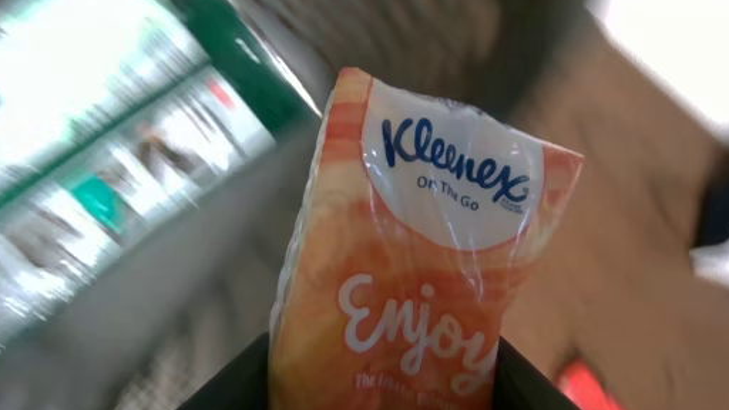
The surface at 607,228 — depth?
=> 47.8 cm
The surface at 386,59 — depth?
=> 42.4 cm
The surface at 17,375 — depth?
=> 31.1 cm
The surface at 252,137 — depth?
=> 35.3 cm
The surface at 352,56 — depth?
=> 41.6 cm
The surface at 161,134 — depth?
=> 33.5 cm
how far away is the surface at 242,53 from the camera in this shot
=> 35.4 cm
